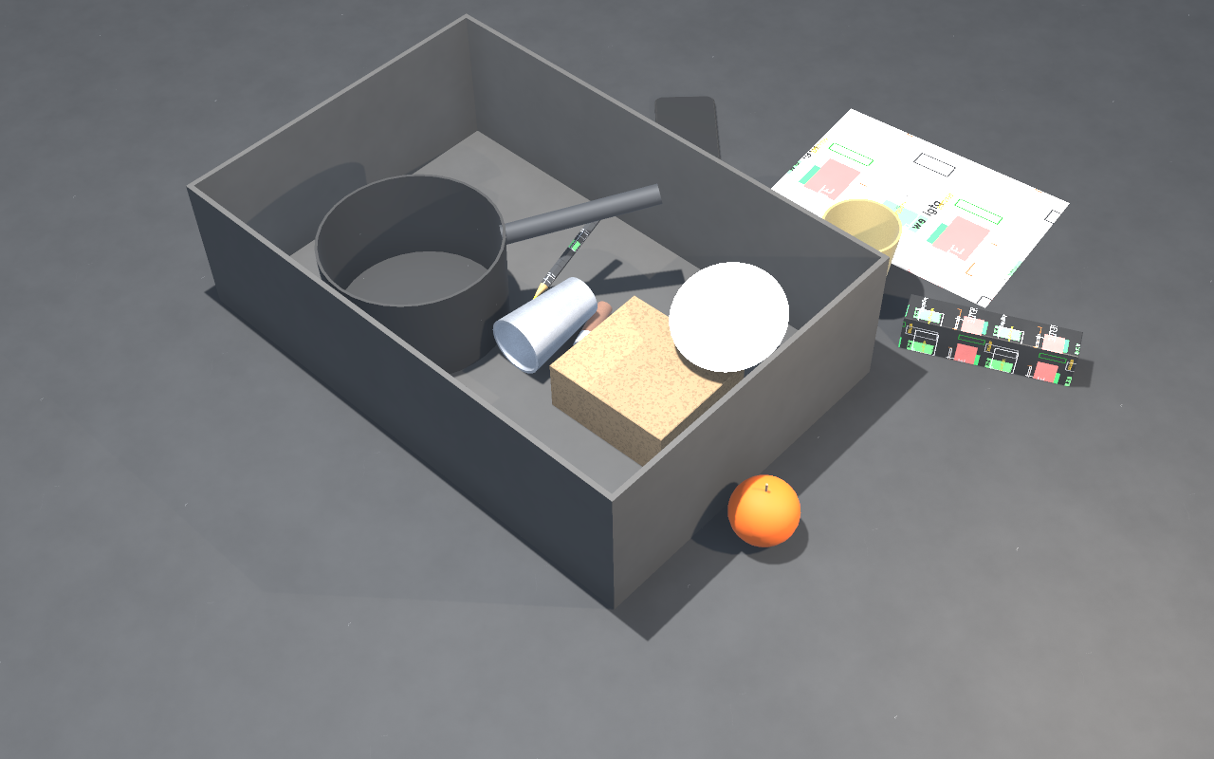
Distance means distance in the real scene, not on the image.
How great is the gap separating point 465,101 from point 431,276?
254 millimetres

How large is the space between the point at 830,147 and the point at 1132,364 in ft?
1.504

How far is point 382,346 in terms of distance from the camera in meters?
1.442

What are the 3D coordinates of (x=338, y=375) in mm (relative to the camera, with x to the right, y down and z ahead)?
(-279, -4, 1567)

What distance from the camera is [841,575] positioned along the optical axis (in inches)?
56.58

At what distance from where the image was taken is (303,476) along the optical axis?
4.999 feet

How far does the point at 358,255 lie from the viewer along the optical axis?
168.4 cm

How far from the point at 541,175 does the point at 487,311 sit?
29.5cm

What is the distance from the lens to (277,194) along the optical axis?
166.1cm

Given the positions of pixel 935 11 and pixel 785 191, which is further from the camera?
pixel 935 11

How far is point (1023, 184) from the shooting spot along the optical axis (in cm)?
179.5

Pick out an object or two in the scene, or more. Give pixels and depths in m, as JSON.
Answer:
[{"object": "bowl", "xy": [728, 317], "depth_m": 1.547}, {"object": "cup", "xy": [544, 323], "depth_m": 1.572}]

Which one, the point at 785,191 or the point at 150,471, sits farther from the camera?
the point at 785,191

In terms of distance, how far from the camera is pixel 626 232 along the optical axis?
68.74 inches

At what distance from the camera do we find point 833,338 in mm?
1476

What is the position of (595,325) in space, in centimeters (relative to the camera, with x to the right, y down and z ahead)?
(-1.3, -5.8, 162.7)

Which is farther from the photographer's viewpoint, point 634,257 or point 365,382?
point 634,257

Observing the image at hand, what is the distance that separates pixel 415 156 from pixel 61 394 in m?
0.495
